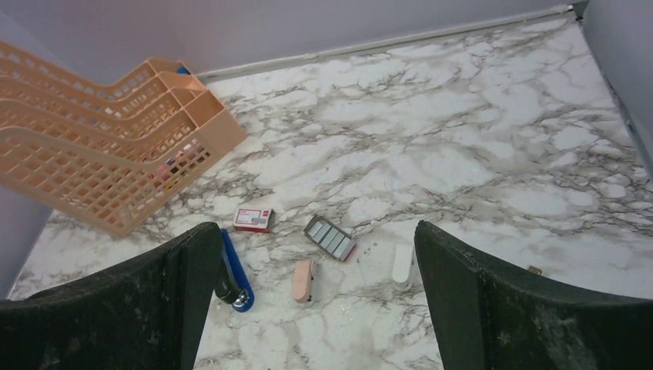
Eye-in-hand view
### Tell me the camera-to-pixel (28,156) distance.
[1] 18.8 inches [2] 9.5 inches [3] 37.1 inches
[1] 18.8 inches

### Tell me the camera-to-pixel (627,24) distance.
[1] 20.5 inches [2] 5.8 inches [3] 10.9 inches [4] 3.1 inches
[1] 20.5 inches

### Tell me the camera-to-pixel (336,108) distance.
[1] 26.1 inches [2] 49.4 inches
[1] 26.1 inches

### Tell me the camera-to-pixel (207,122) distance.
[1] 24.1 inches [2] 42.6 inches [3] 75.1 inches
[1] 24.1 inches

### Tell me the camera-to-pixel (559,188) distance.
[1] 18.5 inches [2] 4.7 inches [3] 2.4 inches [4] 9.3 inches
[1] 18.5 inches

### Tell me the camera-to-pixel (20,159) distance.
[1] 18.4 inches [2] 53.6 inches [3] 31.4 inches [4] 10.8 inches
[1] 18.4 inches

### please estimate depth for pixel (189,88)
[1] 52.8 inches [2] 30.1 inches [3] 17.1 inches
[2] 30.1 inches

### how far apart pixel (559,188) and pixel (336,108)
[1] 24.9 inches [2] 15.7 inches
[2] 15.7 inches

